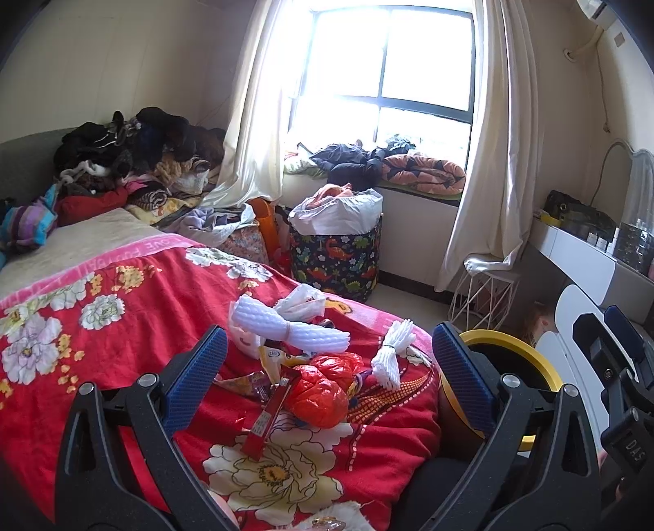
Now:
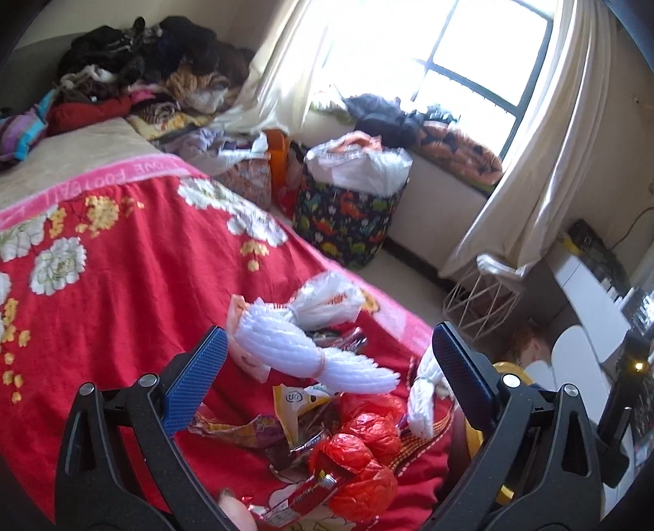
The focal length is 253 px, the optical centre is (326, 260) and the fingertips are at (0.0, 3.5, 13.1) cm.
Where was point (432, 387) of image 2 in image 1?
[393, 350]
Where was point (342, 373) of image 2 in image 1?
[302, 332]
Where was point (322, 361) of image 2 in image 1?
[288, 326]
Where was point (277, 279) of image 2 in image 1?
[265, 299]
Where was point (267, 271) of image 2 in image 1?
[258, 296]
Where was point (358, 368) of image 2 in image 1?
[314, 329]
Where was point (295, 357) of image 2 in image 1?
[267, 321]
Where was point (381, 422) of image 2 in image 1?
[333, 359]
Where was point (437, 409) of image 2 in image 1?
[409, 371]
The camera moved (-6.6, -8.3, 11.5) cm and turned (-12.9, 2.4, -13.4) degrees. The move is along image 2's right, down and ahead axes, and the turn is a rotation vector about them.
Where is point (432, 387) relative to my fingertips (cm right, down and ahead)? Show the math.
In image 1: (393, 350)
Lens distortion: too large to triangulate
Depth by eye ≈ 25.7 cm
Right of the camera ≈ 12.7 cm
Down from the camera ≈ 15.3 cm
From the fingertips = (right, down, depth) - fingertips = (12.7, 15.3, 25.7) - (0.0, 3.5, 13.1) = (12.7, 11.8, 12.6) cm
Would closing now pinch that exact spot? no
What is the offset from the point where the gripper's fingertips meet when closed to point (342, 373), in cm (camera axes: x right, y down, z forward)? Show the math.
In image 1: (302, 332)
Lens distortion: small
Corrected for the turn = (302, 332) rotated by (12.9, -2.4, 13.4) degrees = (283, 265)
Parallax in y = 265 - 373 = -108 px
Pixels from centre = 265 - 260 = 5 px
Depth = (focal length · move down - pixels from centre · move ahead) / parallax = (253 · (-8.3) - 5 · 11.5) / (-108) = (-2099.9 - 57.5) / (-108) = -2157.4 / (-108) = 20.0 cm
Right of the camera ≈ 1.3 cm
Down from the camera ≈ 9.7 cm
From the fingertips = (right, down, depth) - fingertips = (1.3, 9.7, 20.0) - (0.0, 3.5, 13.1) = (1.3, 6.2, 6.9) cm
Would closing now pinch that exact spot? no
